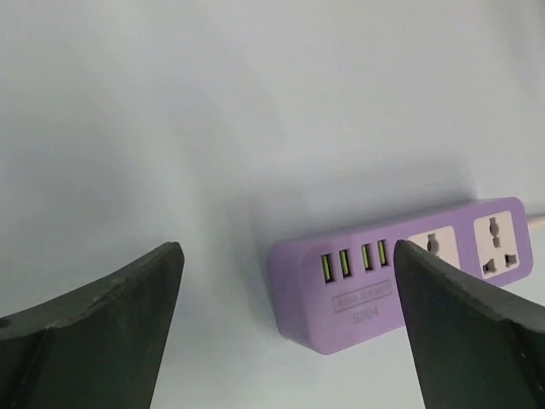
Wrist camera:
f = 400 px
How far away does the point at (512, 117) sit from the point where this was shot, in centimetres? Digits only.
27.9

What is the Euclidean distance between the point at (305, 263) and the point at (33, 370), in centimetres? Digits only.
11.5

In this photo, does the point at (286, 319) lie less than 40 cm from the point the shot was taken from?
Yes

